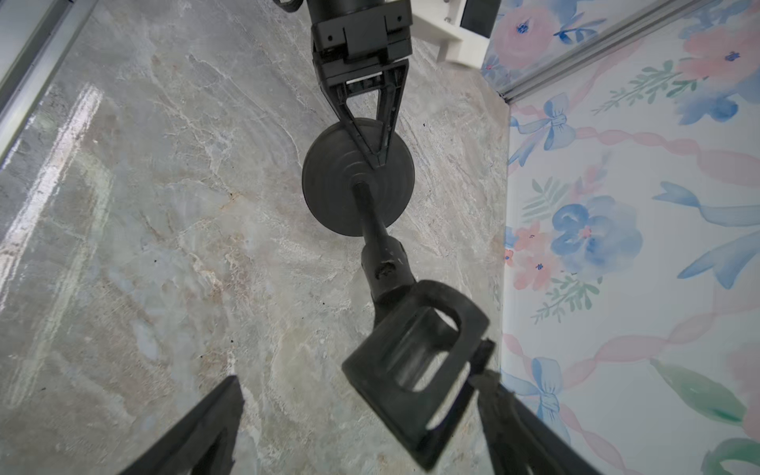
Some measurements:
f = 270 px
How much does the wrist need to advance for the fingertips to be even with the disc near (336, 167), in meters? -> 0.184 m forward.
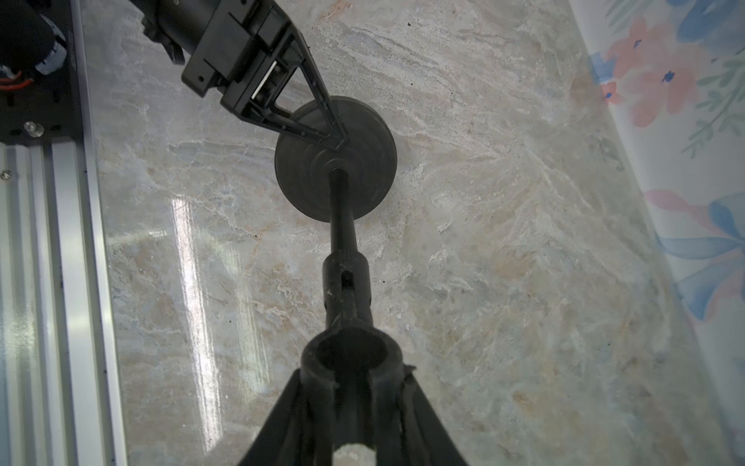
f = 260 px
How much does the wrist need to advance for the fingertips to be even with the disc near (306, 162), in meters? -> 0.161 m forward.
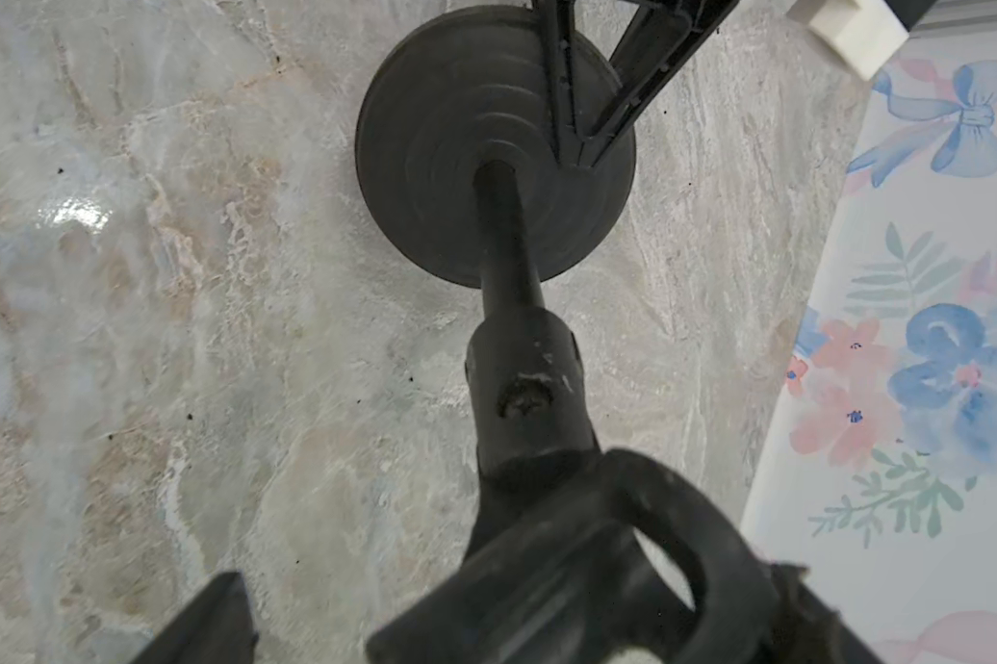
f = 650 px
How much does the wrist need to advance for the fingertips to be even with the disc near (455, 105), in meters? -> 0.169 m forward.
